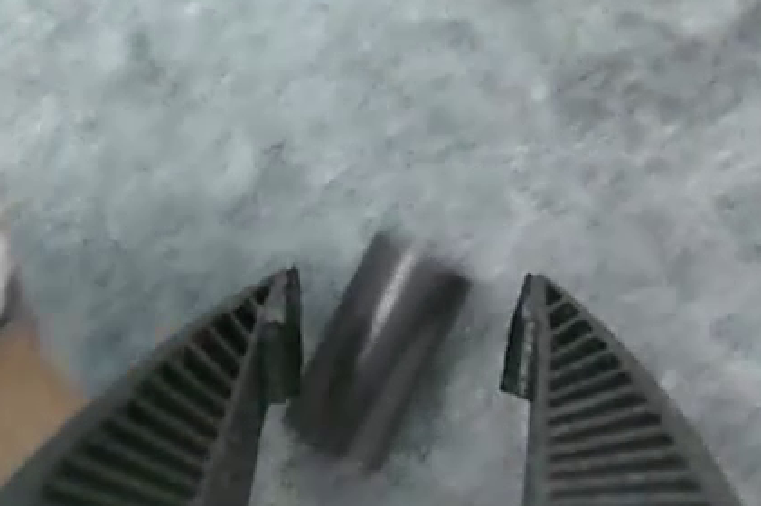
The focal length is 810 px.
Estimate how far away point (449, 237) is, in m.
0.144
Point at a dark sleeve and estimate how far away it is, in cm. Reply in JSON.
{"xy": [380, 347], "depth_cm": 13.0}
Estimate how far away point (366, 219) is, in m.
0.146
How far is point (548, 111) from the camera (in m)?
0.146
